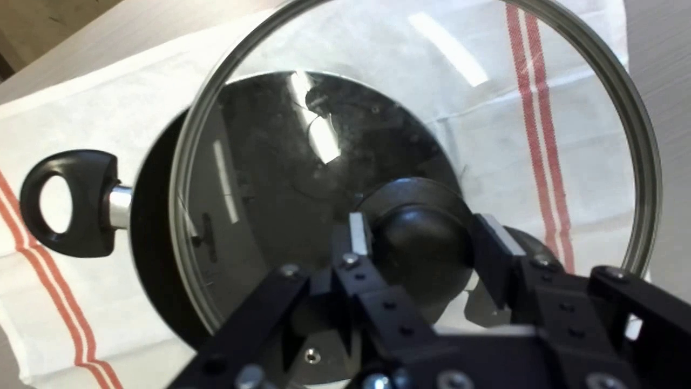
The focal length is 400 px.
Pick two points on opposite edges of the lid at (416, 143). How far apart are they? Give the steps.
Actual span: about 23.4 cm
Endpoints: (172, 176), (645, 113)
Span in the image = sqrt((645 - 172)^2 + (176 - 113)^2) = 477 px
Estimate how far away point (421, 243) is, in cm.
16.0
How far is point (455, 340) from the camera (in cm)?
9.4
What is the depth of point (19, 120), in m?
0.363
